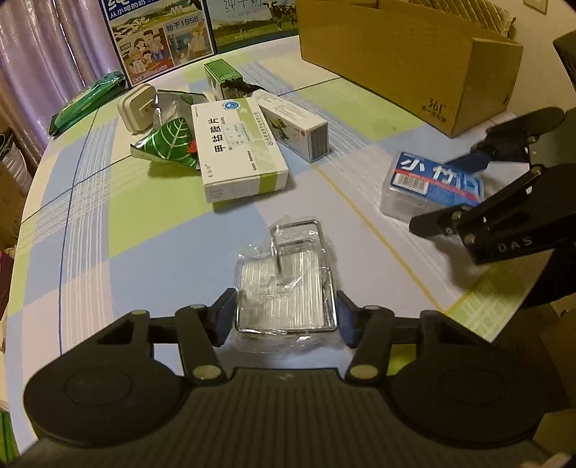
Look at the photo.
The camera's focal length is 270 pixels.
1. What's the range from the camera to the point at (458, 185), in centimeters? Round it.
18 centimeters.
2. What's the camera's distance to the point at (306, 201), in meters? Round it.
0.23 meters.
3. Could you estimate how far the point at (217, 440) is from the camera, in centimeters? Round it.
4 centimeters.
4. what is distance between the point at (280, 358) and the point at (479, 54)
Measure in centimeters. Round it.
34 centimeters.
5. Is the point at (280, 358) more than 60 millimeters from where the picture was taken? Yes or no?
Yes.
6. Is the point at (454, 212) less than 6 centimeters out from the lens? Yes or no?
No.
